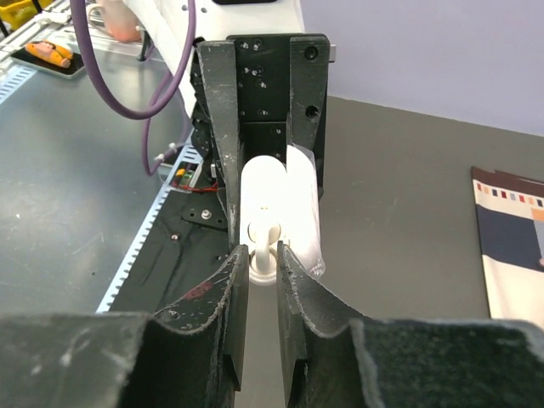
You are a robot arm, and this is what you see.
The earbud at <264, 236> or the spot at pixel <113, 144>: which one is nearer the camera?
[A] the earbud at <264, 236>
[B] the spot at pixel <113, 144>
A

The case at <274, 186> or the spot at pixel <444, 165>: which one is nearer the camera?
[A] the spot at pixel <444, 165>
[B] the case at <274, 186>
B

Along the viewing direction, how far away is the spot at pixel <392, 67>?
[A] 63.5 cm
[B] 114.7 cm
A

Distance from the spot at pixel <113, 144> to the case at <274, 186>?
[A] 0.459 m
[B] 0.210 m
A

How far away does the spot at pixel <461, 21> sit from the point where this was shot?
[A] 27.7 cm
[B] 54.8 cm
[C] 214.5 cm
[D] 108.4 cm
B

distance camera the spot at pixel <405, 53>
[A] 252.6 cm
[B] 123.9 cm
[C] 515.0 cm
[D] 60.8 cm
D

